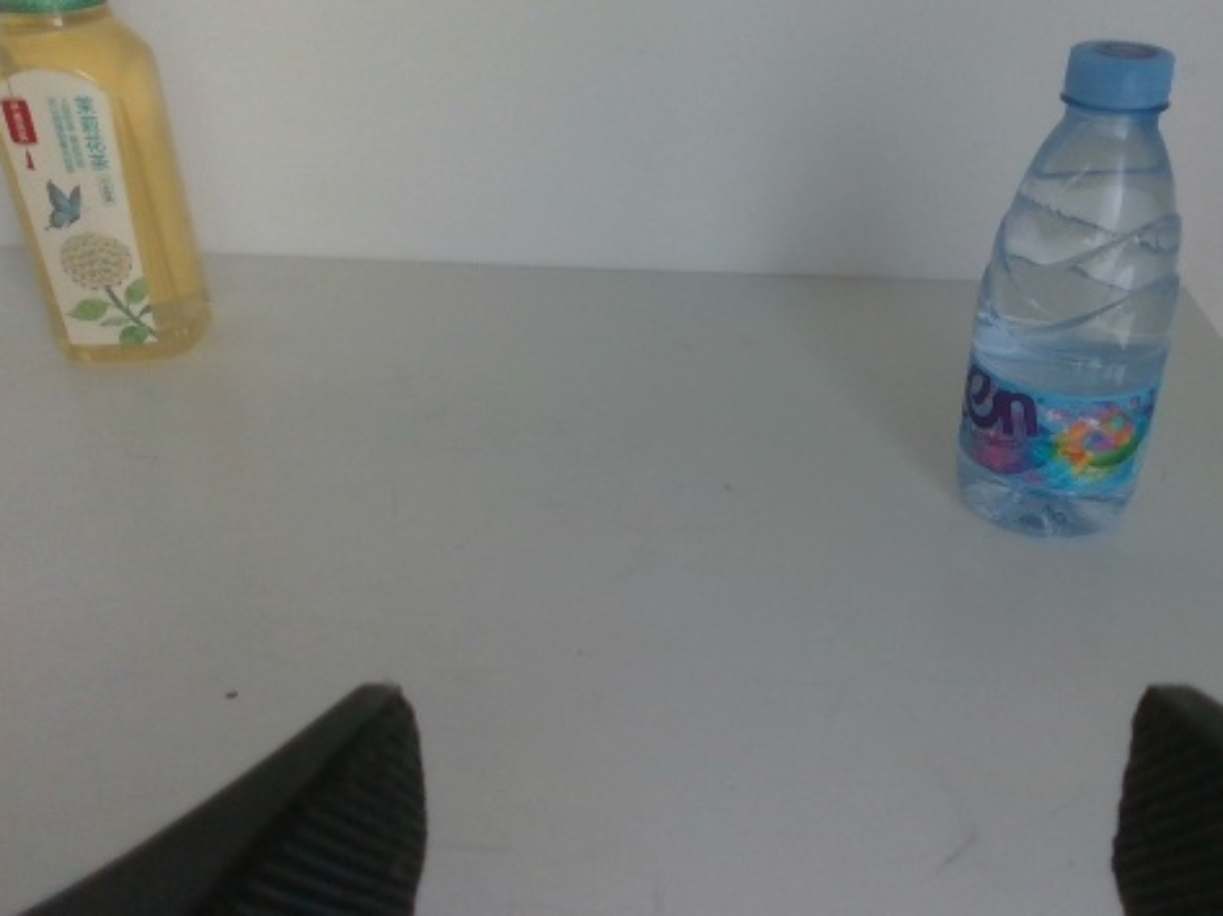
### If this photo were turned upside down, which would then appear higher in it: the blue cap at [1120, 73] or the bottle at [1082, 283]?
(A) the blue cap
(B) the bottle
B

### Placing ten identical items end to end, which would make the shorter row: ten of the bottle at [1082, 283] or the blue cap at [1120, 73]?
(A) the bottle
(B) the blue cap
B

